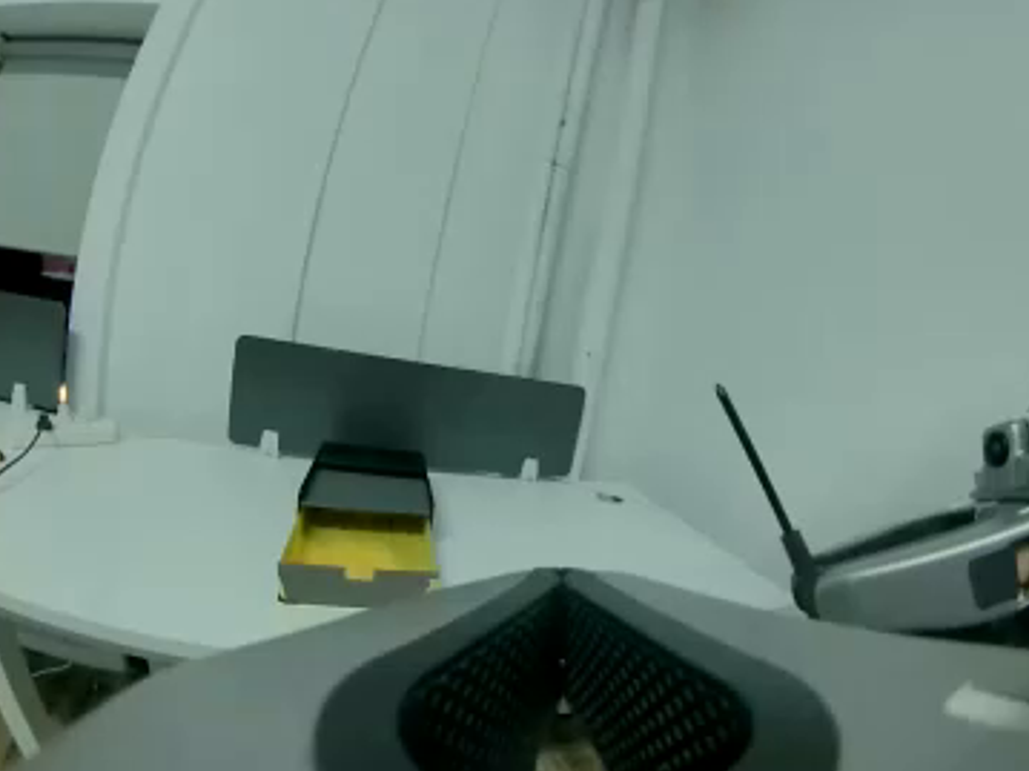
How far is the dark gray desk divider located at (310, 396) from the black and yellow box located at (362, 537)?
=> Around 38.6 cm.
